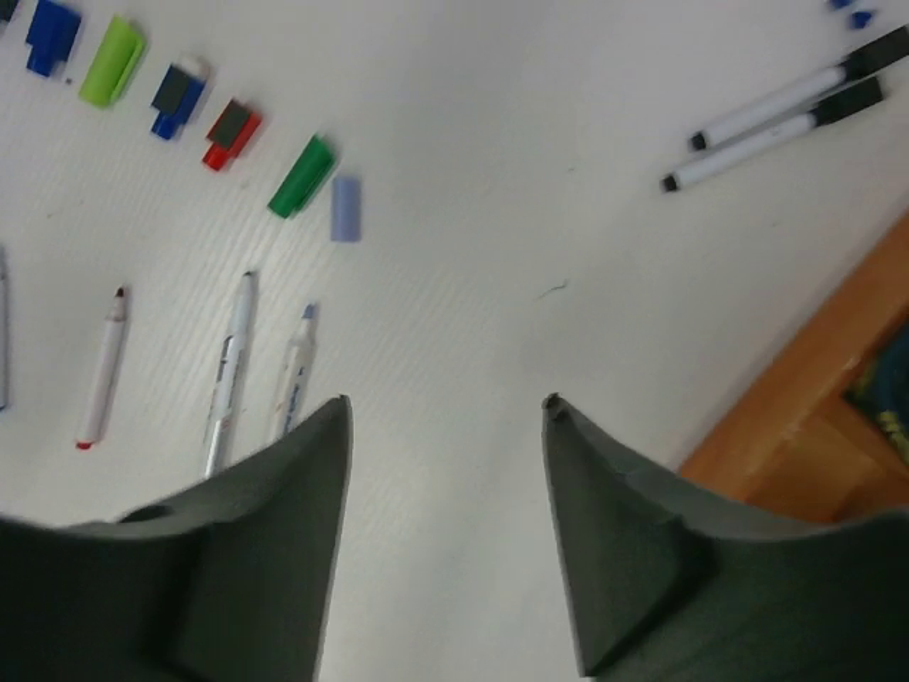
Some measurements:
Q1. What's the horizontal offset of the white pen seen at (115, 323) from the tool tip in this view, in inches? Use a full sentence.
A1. Measured sideways from the fingers, the position of the white pen seen at (115, 323) is 6.6 in left.

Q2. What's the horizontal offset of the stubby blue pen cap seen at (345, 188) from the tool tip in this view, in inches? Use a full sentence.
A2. Measured sideways from the fingers, the position of the stubby blue pen cap seen at (345, 188) is 1.9 in left.

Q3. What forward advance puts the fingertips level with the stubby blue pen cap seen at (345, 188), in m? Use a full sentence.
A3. The fingertips would draw level with the stubby blue pen cap seen at (345, 188) after a forward move of 0.143 m.

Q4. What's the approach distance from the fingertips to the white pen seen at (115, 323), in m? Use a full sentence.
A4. The remaining forward travel before the fingers are even with the white pen seen at (115, 323) is 0.101 m.

